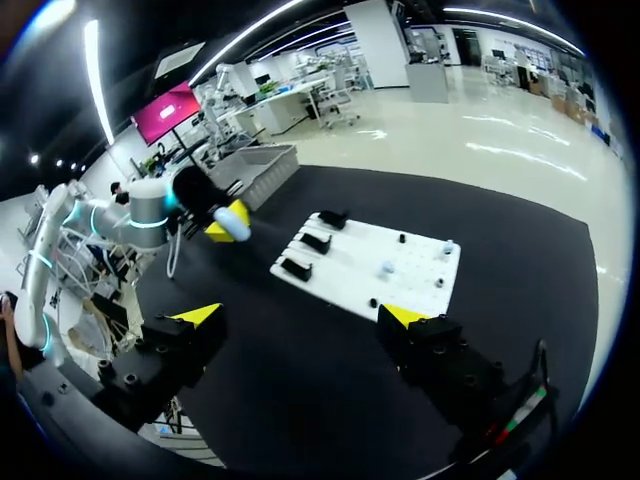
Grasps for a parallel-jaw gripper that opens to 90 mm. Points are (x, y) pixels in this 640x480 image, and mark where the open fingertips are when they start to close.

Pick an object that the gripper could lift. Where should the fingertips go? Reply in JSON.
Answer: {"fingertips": [[326, 236], [339, 211]]}

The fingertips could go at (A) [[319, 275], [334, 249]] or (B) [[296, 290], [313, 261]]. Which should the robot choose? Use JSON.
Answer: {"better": "B", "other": "blocked"}

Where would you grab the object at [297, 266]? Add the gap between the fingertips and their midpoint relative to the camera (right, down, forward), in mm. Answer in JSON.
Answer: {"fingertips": [[292, 283], [305, 263]], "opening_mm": 42, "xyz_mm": [-16, 66, 349]}

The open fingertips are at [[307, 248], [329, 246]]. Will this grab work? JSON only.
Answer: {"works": false, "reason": "too_narrow"}

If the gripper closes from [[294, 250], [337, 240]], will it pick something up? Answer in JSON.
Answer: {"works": true}

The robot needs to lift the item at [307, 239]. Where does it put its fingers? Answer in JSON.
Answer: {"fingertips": [[312, 256], [324, 238]]}

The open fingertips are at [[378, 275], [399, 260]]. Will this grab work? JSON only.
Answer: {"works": true}

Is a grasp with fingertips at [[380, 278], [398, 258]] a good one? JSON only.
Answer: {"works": true}

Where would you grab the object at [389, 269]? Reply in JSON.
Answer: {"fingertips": [[379, 274], [396, 260]]}

